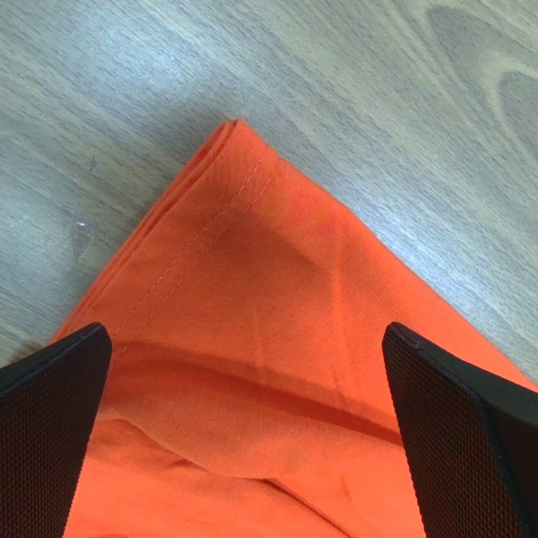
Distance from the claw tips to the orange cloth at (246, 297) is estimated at 1.1 in.
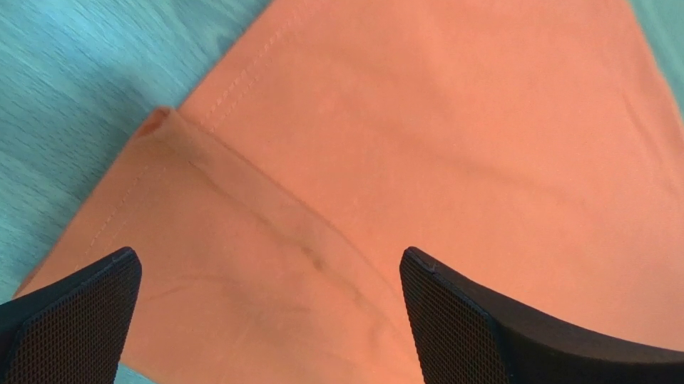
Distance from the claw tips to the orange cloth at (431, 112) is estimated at 5.6 in.
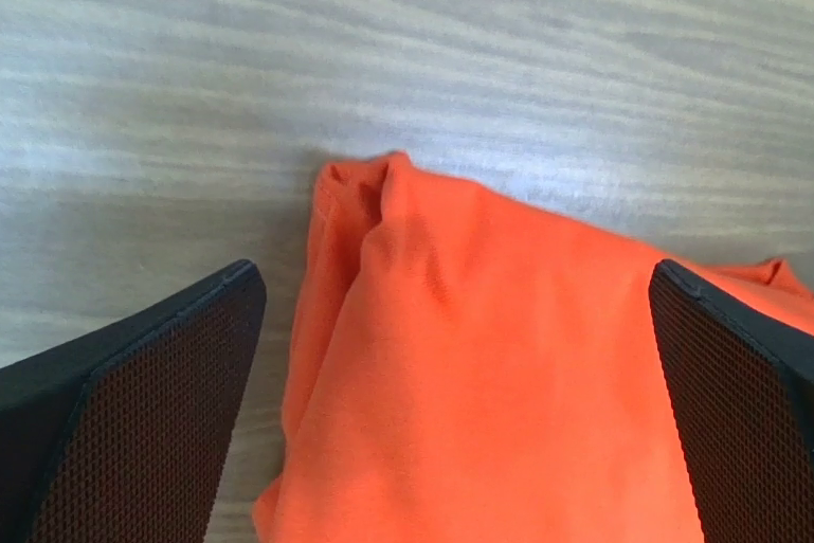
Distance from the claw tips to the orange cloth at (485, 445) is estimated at 3.4 in.
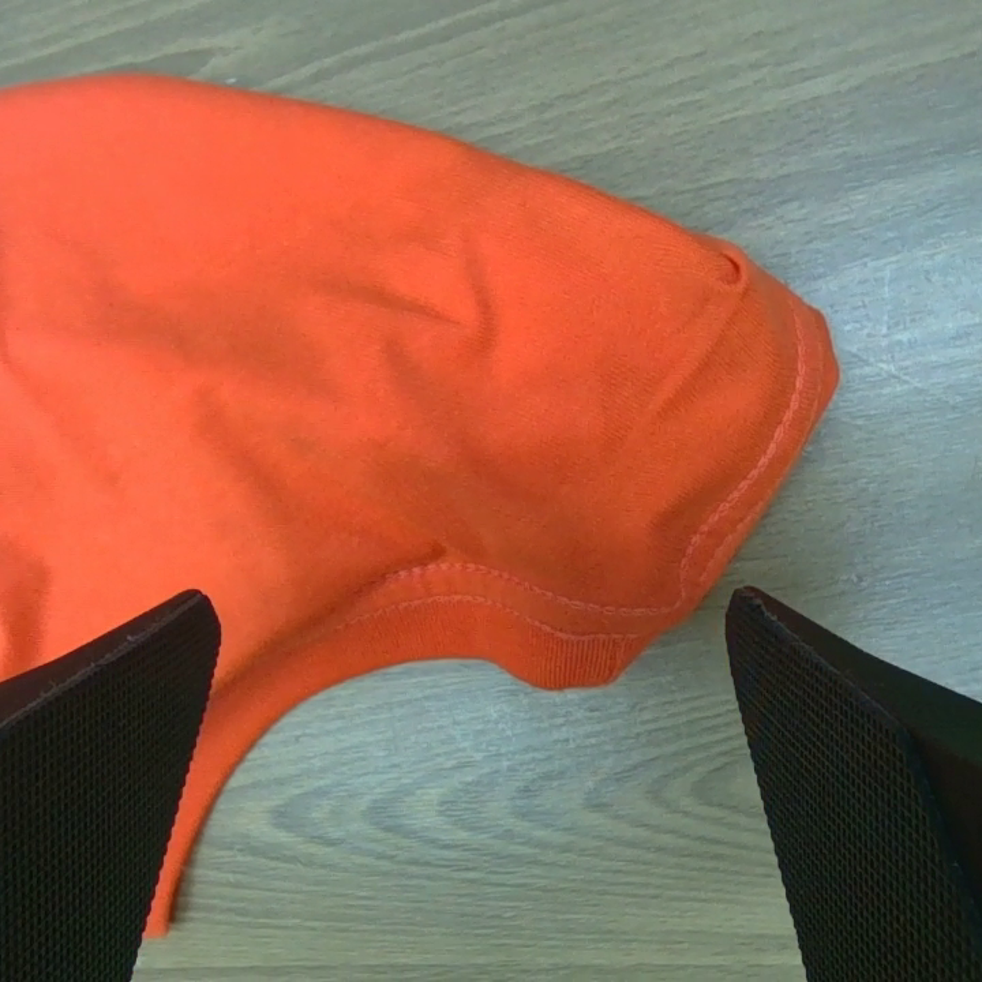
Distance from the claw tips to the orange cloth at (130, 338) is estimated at 4.7 in.
